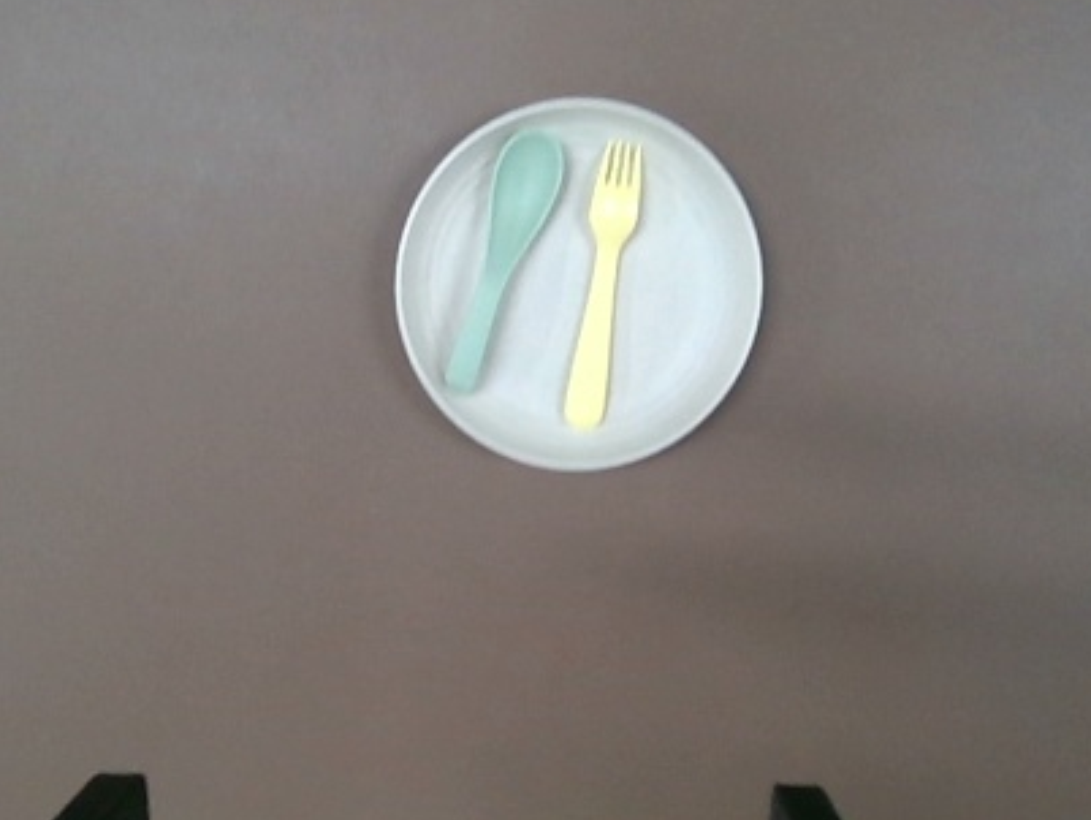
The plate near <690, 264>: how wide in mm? ~203 mm
